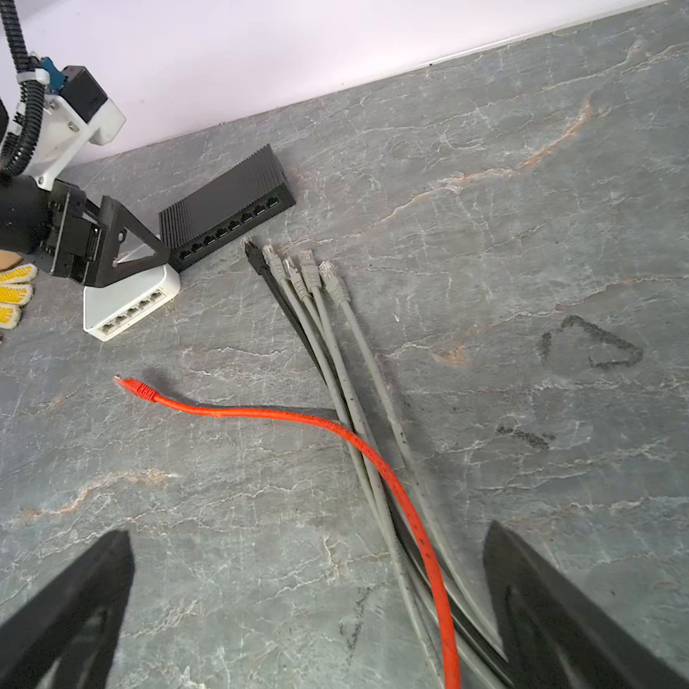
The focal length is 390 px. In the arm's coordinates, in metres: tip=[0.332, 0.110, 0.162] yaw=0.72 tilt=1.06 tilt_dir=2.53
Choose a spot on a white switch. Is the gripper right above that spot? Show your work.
White switch: at (133, 304)
Where the gripper would land: (409, 567)
Offset right in the picture ≈ -0.234 m
Offset up in the picture ≈ 0.214 m
Picture right, in the arm's axes = (cos(yaw), sin(yaw)) = (cos(0.72), sin(0.72)) = (0.752, 0.659)
Picture up, in the arm's axes = (-sin(yaw), cos(yaw)) = (-0.659, 0.752)
Move = offset right · picture right + offset up · picture up = -0.234 · (0.752, 0.659) + 0.214 · (-0.659, 0.752) = (-0.317, 0.007) m
New position = tip + move = (0.332, 0.110) + (-0.317, 0.007) = (0.015, 0.117) m
Distance to move = √((-0.317)² + 0.007²) = 0.317 m
Lined up (within 0.02 m)? 0.317 ≥ 0.02, so no
